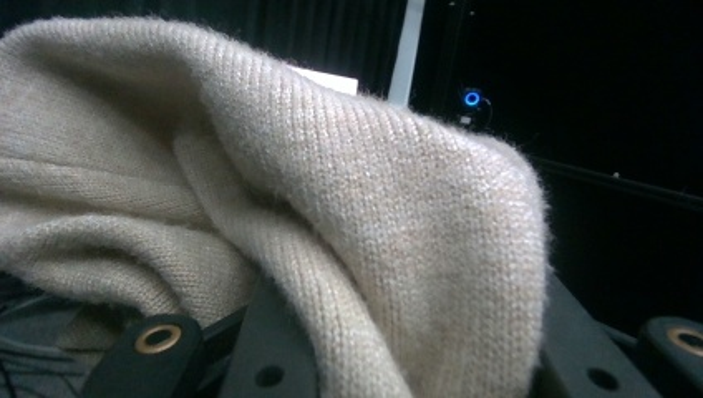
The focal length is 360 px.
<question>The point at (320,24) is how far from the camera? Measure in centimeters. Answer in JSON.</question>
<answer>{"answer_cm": 155.0}</answer>
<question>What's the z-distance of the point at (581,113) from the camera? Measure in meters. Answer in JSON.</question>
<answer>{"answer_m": 1.152}</answer>
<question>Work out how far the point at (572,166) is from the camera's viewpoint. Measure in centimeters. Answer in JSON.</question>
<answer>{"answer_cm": 118.4}</answer>
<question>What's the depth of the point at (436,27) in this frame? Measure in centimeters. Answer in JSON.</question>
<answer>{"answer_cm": 122.9}</answer>
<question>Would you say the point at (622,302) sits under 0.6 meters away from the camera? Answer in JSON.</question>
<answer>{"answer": false}</answer>
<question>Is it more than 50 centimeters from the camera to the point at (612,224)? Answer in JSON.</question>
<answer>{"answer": true}</answer>
